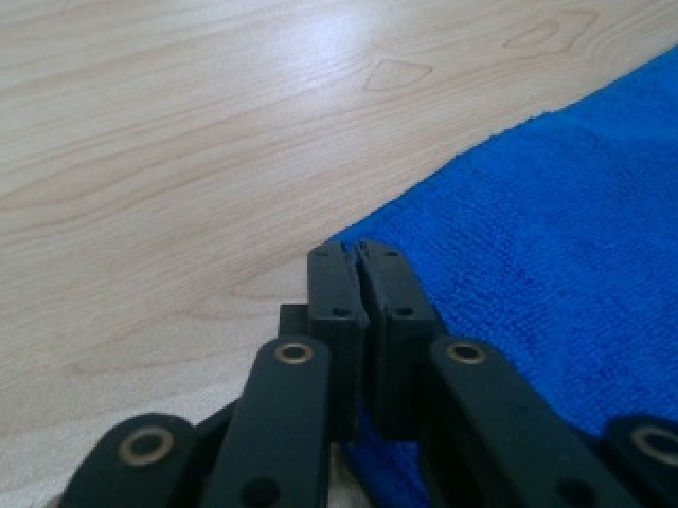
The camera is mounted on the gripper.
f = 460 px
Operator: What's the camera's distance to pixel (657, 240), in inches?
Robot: 4.9in
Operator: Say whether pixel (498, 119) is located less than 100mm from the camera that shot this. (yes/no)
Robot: No
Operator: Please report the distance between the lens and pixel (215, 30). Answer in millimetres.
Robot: 173mm
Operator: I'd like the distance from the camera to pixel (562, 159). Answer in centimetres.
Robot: 13.9cm
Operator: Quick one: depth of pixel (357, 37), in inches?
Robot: 7.2in
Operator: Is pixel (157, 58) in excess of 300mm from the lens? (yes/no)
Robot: No
